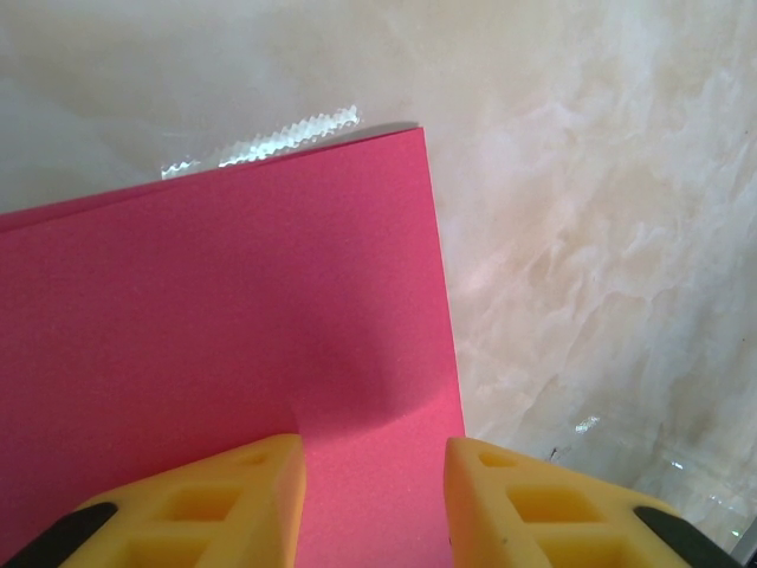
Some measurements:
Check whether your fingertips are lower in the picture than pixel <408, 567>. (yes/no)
No.
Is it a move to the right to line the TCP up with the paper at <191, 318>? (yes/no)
No.
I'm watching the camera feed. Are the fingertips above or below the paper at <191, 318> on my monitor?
Below.
